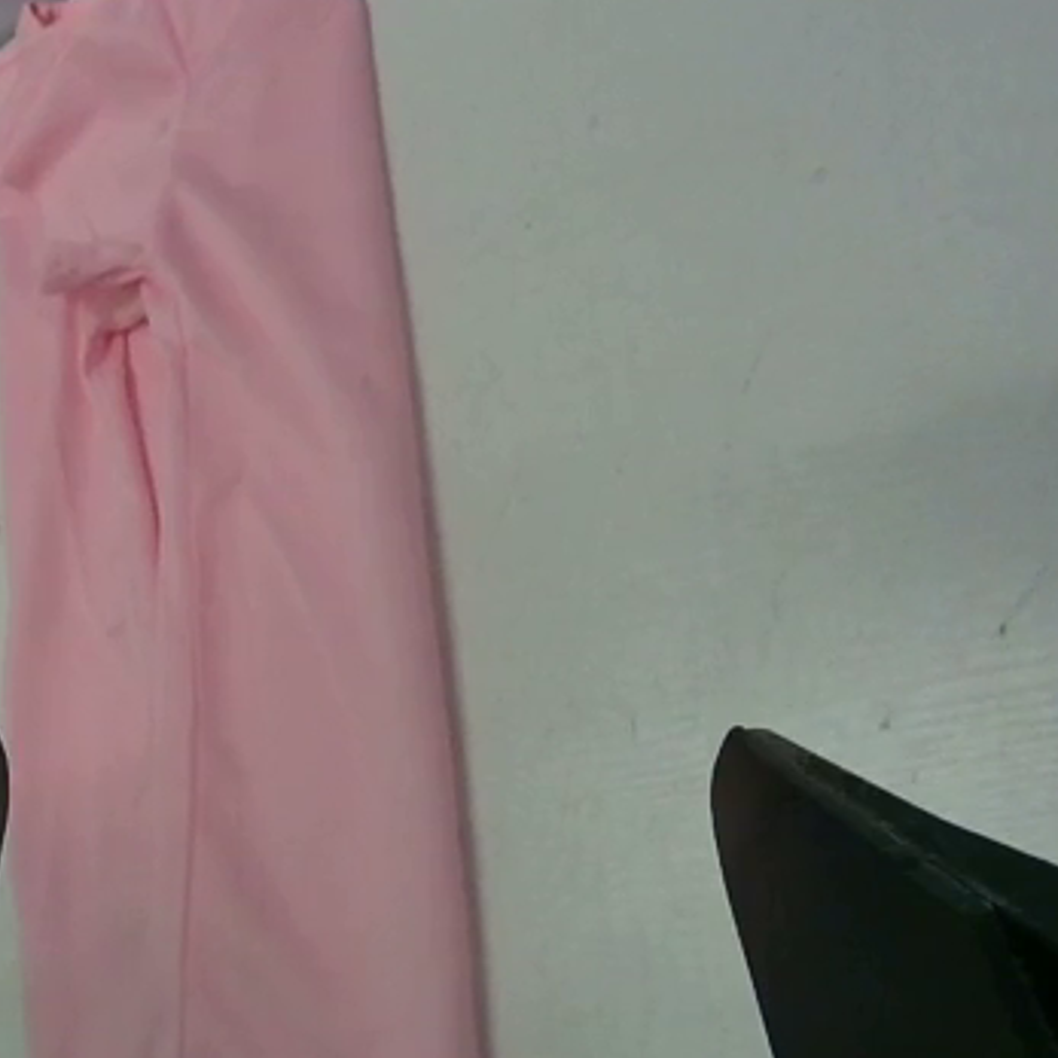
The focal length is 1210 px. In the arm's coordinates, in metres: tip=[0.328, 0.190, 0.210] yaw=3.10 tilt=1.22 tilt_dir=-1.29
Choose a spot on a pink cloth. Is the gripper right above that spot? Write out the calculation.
Pink cloth: at (239, 870)
Where the gripper would land: (874, 800)
Offset right in the image ~ -0.221 m
Offset up in the image ~ -0.018 m
Image right, in the arm's axes = (cos(yaw), sin(yaw)) = (cos(3.10), sin(3.10)) = (-0.999, 0.042)
Image up, in the arm's axes = (-sin(yaw), cos(yaw)) = (-0.042, -0.999)
Move = offset right * image right + offset up * image up = -0.221 * (-0.999, 0.042) + (-0.018) * (-0.042, -0.999) = (0.222, 0.009) m
Goal = tip + move = (0.328, 0.190) + (0.222, 0.009) = (0.550, 0.199) m
Length of the move = sqrt(0.222**2 + 0.009**2) = 0.222 m
Lined up (within 0.02 m)? 0.222 >= 0.02, so no
